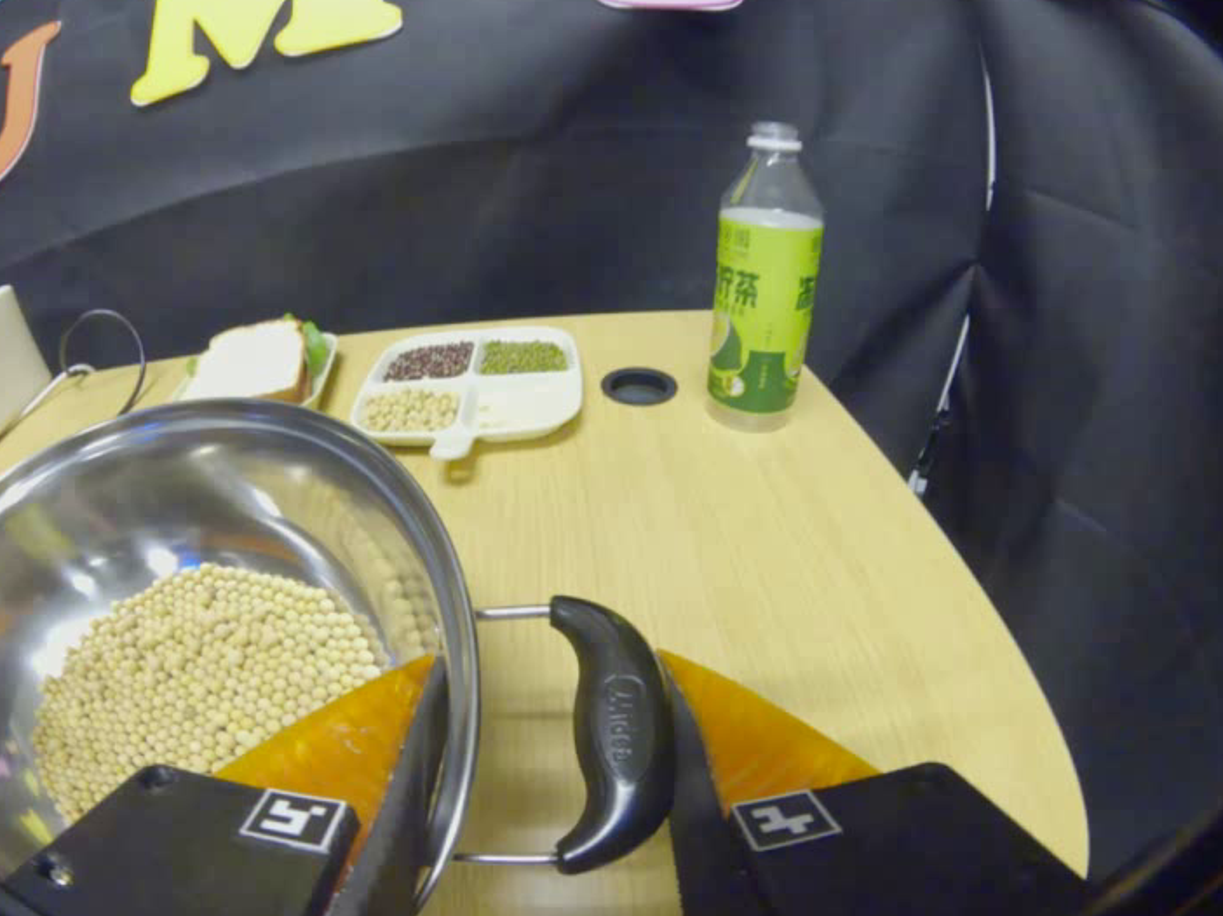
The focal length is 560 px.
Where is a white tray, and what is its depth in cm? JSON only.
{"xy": [514, 404], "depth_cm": 36.7}
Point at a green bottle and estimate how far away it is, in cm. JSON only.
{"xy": [770, 209], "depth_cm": 25.8}
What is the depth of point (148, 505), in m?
0.211
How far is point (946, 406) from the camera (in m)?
0.685
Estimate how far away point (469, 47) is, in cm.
45.8
